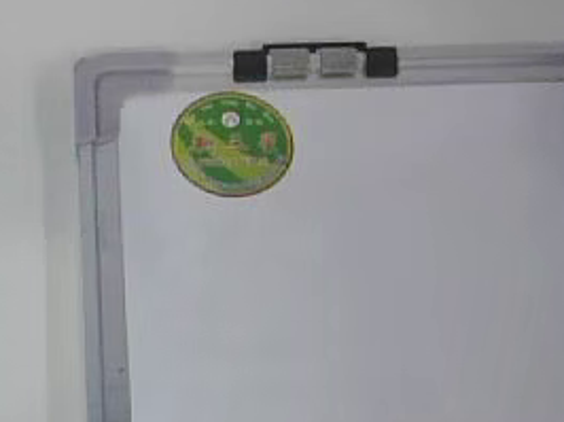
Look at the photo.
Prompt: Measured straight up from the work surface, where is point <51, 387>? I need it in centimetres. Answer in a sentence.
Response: Relative to the work surface, the height of point <51, 387> is 0.0 cm.

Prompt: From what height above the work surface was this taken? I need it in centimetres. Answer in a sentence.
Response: The lens's height over the work surface is 39.4 cm.

